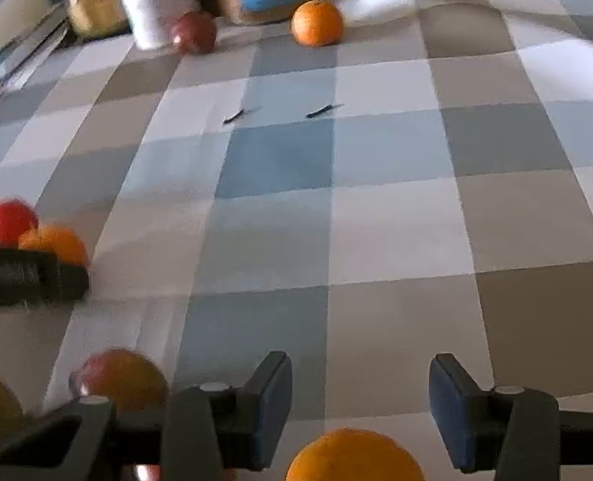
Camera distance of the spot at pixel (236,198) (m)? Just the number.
0.299
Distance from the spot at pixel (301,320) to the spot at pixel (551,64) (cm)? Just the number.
25.0
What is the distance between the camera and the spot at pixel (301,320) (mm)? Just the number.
236
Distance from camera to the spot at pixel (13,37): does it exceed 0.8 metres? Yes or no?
No.
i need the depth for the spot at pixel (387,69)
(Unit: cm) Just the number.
36.7
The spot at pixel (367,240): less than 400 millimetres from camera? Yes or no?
Yes.
